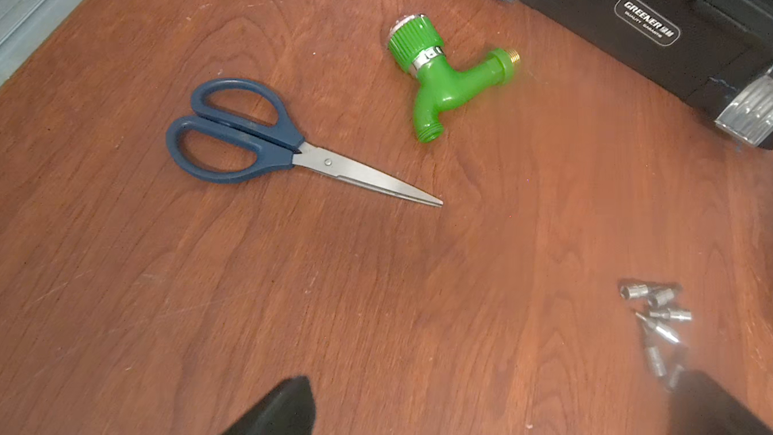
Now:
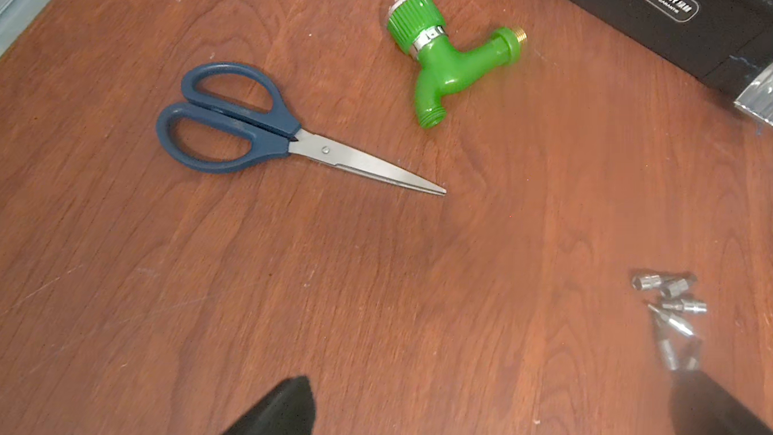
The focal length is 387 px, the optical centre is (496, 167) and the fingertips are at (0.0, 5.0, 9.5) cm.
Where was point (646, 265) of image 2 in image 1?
[633, 275]
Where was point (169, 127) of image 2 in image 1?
[178, 139]
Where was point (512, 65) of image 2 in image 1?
[506, 84]
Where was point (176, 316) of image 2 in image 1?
[180, 321]
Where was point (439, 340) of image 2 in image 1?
[434, 346]
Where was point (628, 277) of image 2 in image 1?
[616, 287]
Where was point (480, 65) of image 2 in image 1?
[475, 83]
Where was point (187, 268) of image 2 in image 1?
[192, 275]
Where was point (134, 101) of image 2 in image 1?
[144, 114]
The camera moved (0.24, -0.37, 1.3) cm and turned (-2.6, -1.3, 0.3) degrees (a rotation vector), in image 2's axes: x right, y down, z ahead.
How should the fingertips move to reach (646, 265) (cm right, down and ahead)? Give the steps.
Match in image 1: (633, 275)
Lens distortion: small
With the camera's turn undone = (633, 275) rotated by (2.6, 1.3, -0.3) degrees = (642, 256)
Shift in y = 256 - 265 = -9 px, too small to triangulate
Estimated depth ~ 28.7 cm
Right of the camera ~ 11.1 cm
Down from the camera ~ 6.7 cm
Offset = (right, down, depth) - fingertips = (11.1, 6.7, 28.7) - (0.0, 5.0, 9.5) = (11.1, 1.7, 19.2) cm
Between the fingers? no
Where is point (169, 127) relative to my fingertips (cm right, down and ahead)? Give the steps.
Match in image 1: (178, 139)
Lens distortion: small
With the camera's turn undone = (178, 139) rotated by (2.6, 1.3, -0.3) degrees = (191, 124)
Shift in x = 191 - 169 = 22 px
Pixels from centre = 191 - 496 = -305 px
Depth = (focal length * move right - pixels from centre * move ahead) / shift = (387 * 0.24 - (-305) * 1.3) / 22 = (92.88 - (-396.5)) / 22 = 489.38 / 22 = 22.2 cm
Right of the camera = (x - centre x) * depth / focal length = (169 - 496) * 22.2 / 387 = -18.8 cm
Down from the camera = (y - centre y) * depth / focal length = (127 - 167) * 22.2 / 387 = -2.3 cm
Offset = (right, down, depth) - fingertips = (-18.8, -2.3, 22.2) - (0.0, 5.0, 9.5) = (-18.8, -7.3, 12.7) cm
Between the fingers? no
